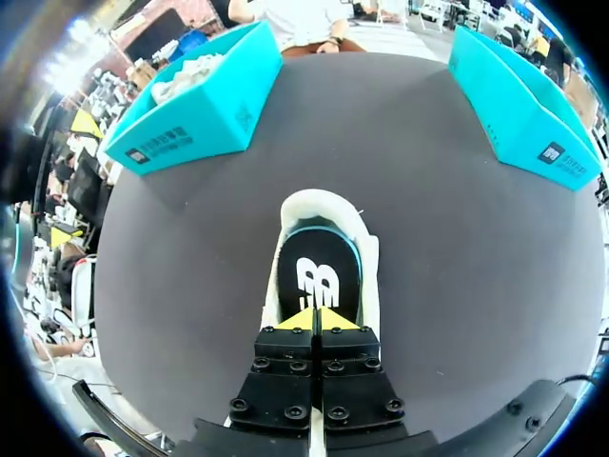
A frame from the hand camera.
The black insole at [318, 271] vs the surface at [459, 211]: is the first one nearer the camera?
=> Yes
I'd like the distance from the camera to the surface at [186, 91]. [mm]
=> Approx. 155 millimetres
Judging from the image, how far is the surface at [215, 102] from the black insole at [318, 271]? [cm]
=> Approx. 23.4 centimetres
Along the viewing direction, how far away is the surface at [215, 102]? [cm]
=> Approx. 18.5 centimetres
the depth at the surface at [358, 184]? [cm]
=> Approx. 23.7 centimetres
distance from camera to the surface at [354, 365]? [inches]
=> Approx. 2.6 inches
